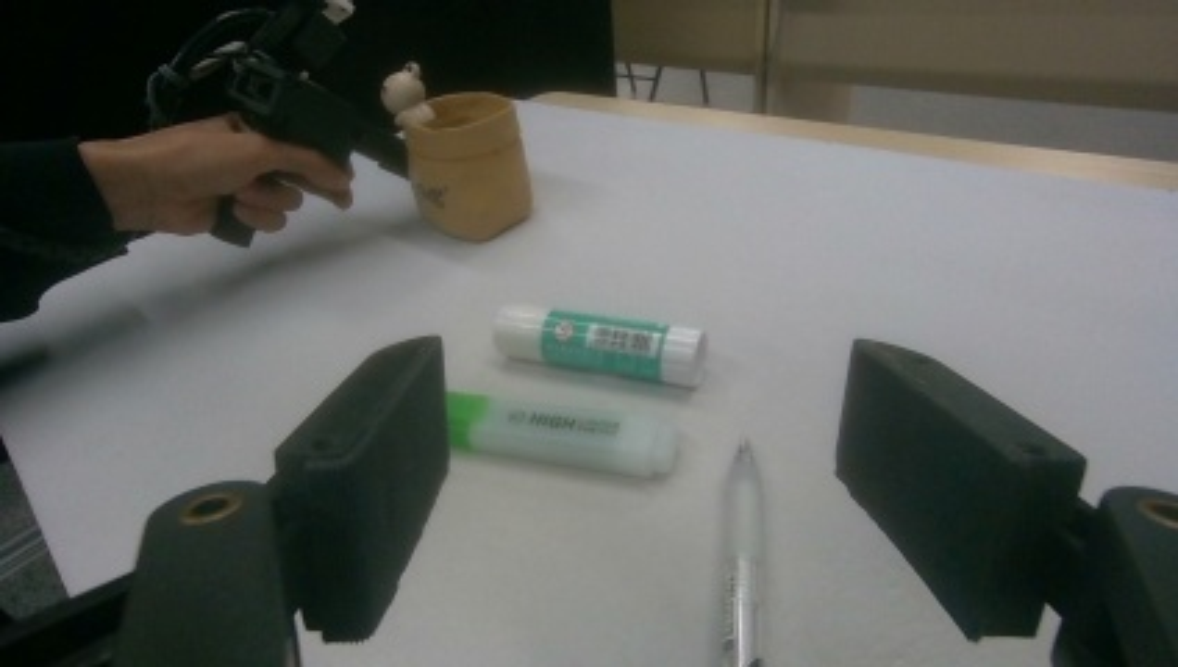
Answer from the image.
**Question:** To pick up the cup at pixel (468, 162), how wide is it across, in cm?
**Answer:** 7.6

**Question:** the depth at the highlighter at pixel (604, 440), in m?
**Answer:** 0.228

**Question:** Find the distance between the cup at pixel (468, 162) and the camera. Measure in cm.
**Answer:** 37.2

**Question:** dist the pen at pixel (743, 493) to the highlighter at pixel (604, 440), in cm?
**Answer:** 5.3

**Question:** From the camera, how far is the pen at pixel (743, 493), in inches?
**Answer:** 8.1

